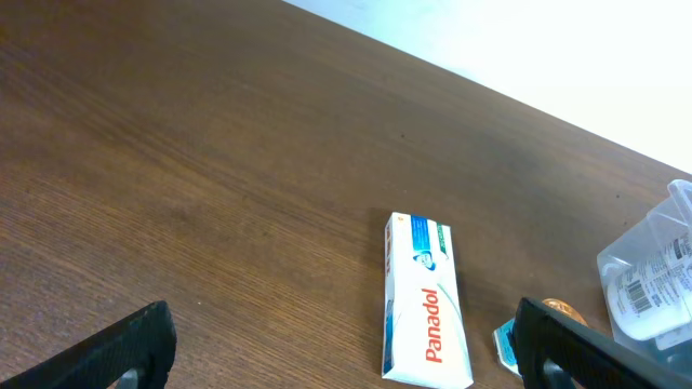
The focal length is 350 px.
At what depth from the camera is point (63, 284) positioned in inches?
8.09

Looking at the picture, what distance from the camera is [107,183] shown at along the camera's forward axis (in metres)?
0.259

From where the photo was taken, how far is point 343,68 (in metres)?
0.478

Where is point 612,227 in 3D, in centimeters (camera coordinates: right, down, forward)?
(30.5, 3.7, 40.2)

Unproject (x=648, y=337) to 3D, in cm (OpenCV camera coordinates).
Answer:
(23.7, 11.3, 27.5)

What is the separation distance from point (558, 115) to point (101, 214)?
62.3 centimetres

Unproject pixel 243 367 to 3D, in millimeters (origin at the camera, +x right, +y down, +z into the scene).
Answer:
(-61, 100, 203)

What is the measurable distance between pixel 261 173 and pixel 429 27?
1.273 feet

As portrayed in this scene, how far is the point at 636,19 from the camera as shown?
18.10 inches

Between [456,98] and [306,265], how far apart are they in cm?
37.0

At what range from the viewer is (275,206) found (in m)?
0.288

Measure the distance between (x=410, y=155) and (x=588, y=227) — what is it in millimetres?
216

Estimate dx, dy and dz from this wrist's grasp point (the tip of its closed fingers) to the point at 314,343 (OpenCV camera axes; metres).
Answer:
(-0.021, 0.061, 0.128)

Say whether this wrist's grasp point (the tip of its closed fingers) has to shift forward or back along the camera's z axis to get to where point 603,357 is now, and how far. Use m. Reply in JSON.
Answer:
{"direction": "back", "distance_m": 0.031}

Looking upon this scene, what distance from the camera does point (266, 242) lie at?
263mm

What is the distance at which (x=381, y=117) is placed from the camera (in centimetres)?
42.2

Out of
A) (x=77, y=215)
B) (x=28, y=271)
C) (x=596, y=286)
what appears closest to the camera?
(x=28, y=271)

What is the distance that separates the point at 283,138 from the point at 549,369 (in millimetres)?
304

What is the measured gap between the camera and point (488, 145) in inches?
17.65

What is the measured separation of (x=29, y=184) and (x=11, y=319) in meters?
0.101

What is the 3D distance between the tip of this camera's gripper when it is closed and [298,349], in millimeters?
141

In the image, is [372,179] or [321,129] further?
[321,129]

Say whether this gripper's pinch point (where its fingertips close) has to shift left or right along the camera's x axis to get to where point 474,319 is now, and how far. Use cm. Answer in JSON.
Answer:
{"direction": "right", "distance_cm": 9.7}

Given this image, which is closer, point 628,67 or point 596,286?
point 596,286

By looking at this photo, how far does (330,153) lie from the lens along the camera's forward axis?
351 mm

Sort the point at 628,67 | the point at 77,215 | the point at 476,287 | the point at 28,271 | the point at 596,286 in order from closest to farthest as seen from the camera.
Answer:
the point at 28,271, the point at 77,215, the point at 476,287, the point at 596,286, the point at 628,67
